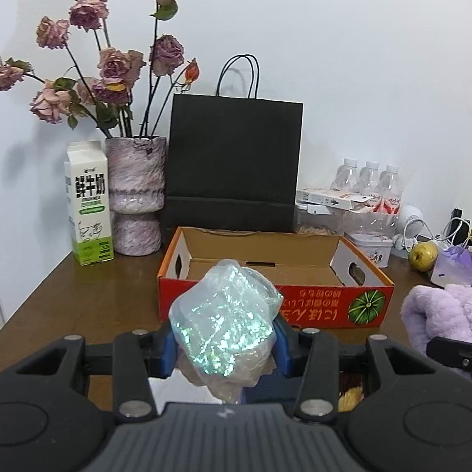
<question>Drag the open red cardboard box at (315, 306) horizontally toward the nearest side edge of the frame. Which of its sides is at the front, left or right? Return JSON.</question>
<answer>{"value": "right"}</answer>
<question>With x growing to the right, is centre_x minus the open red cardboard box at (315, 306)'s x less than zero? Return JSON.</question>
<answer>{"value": "yes"}</answer>
